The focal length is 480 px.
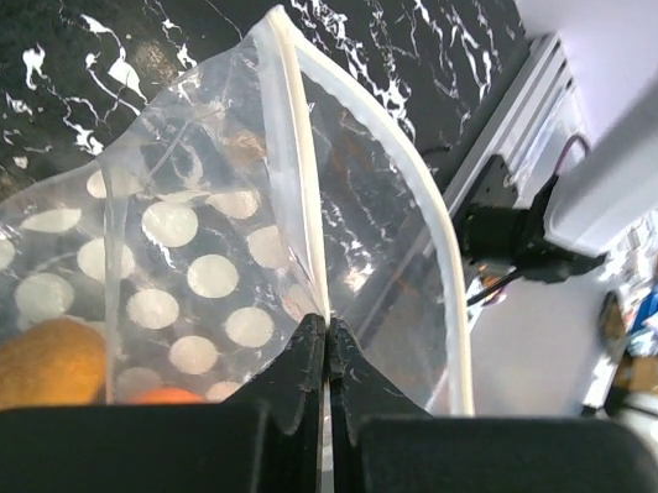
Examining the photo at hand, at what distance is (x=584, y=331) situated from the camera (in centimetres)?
77.1

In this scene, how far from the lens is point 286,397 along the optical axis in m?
0.08

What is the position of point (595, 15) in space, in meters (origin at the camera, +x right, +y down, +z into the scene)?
(0.328, -0.285, 0.590)

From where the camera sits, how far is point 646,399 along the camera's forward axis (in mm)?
2618

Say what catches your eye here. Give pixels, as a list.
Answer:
- zip strip (304,182)

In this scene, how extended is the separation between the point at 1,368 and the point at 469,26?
51.1cm

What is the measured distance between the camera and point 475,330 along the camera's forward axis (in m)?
0.56

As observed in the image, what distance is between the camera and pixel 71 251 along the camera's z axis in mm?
286

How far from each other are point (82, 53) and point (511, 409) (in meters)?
0.62

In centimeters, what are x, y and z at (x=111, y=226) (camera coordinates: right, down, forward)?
(-13.4, -1.2, 30.0)

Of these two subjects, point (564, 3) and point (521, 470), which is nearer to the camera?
point (521, 470)

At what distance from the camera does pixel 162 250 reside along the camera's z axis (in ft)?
1.05

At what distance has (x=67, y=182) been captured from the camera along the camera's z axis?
280 mm

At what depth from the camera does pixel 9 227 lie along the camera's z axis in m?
0.26

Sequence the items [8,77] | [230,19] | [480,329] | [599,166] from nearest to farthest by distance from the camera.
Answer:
[8,77] < [599,166] < [230,19] < [480,329]

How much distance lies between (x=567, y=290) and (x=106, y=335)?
654 mm

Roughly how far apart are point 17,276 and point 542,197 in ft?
1.31

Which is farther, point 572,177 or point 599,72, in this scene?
point 599,72
